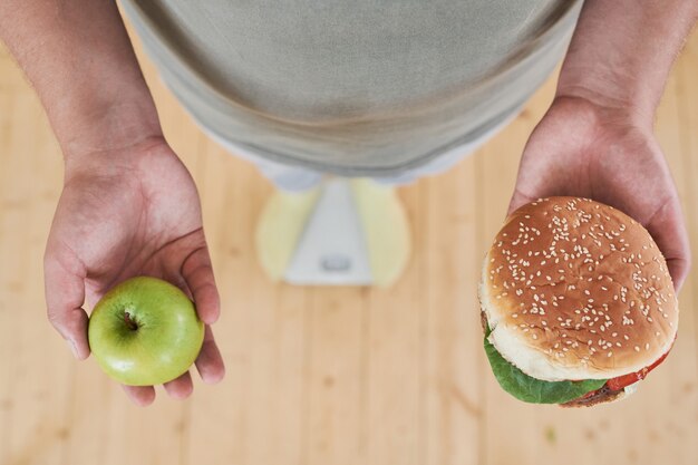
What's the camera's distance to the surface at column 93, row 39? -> 0.724 metres
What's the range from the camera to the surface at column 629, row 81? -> 0.743 metres
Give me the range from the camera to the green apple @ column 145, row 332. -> 0.732 metres
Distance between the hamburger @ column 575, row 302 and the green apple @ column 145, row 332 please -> 0.270 metres
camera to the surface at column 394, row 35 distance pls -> 0.617 metres
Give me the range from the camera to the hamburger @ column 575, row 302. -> 0.696 metres
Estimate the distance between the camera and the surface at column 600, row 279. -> 0.701 metres
